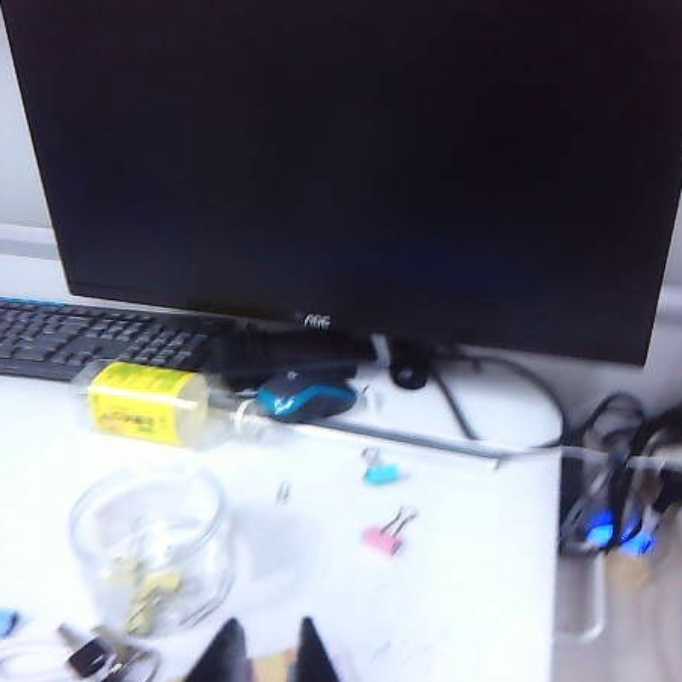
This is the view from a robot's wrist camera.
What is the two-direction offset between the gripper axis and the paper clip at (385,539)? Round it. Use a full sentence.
The in-plane displacement from the gripper axis to the paper clip at (385,539) amounts to 1 in to the right and 11 in down.

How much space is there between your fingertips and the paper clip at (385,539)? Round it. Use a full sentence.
The paper clip at (385,539) sits 16 in from the gripper's fingertips.

